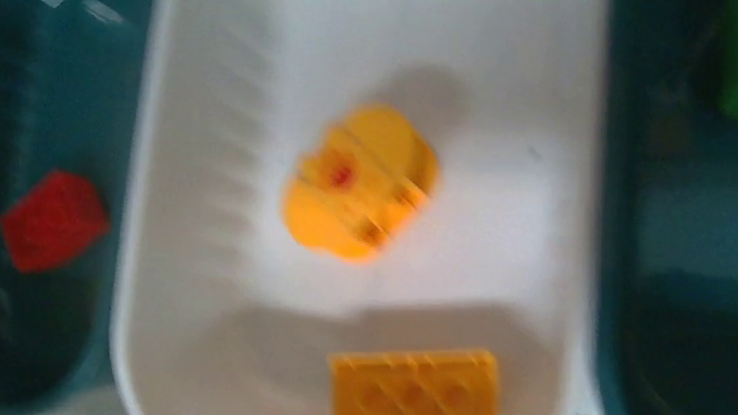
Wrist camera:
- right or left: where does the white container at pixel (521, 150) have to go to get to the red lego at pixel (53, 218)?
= left
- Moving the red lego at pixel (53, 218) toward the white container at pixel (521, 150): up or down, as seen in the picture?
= up
